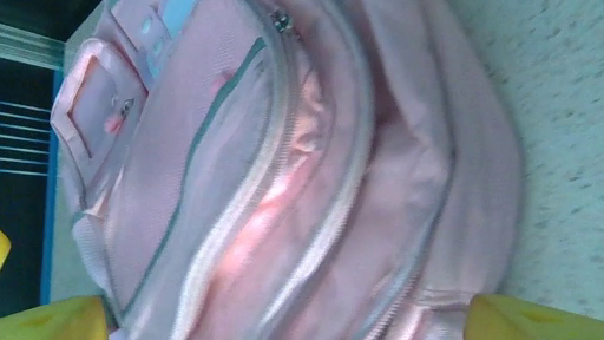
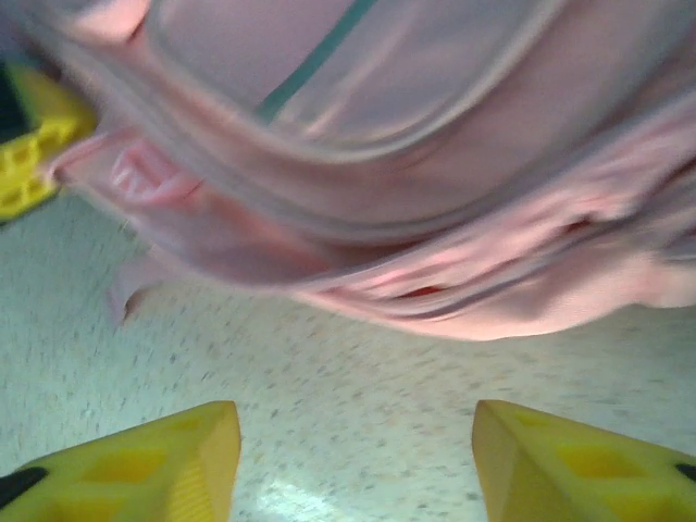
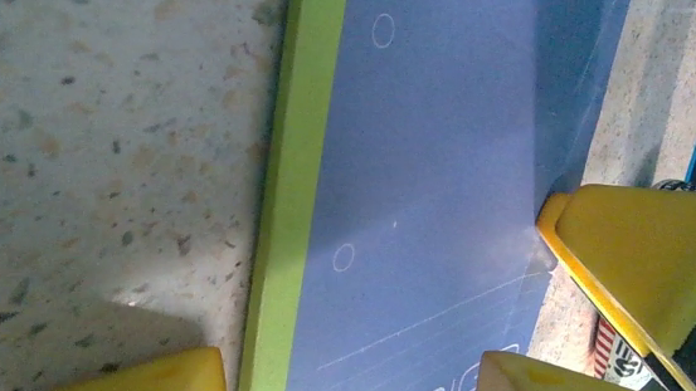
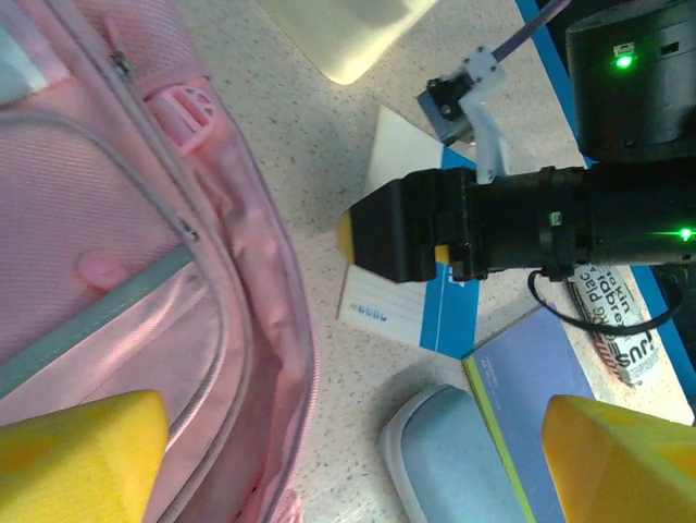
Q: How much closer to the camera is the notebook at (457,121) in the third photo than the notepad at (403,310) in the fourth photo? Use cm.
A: 21.5 centimetres
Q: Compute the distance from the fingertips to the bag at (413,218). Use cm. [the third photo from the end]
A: ~8.0 centimetres
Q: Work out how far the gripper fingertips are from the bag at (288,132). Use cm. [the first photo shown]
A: ~11.1 centimetres
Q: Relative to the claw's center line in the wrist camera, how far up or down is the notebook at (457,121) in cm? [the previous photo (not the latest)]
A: up: 3.3 centimetres
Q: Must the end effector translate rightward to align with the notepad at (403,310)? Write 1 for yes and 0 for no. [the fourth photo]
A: 1
